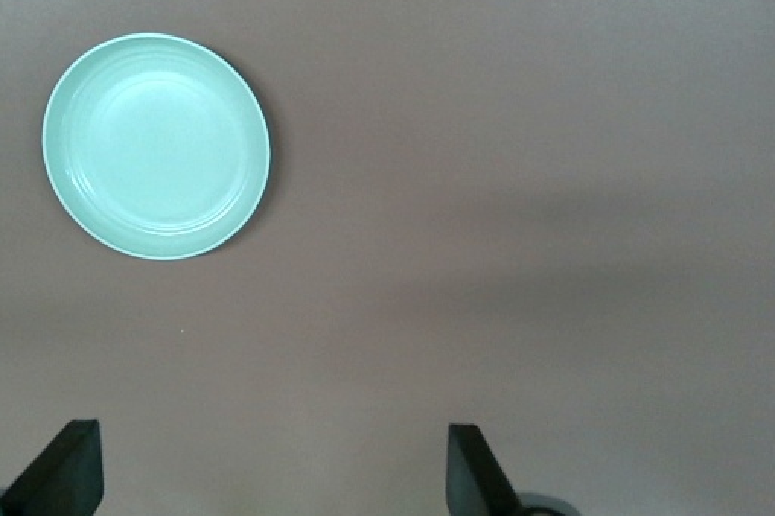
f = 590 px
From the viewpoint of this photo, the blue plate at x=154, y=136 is 53.1 centimeters away.
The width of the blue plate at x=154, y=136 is 19.7 centimeters.
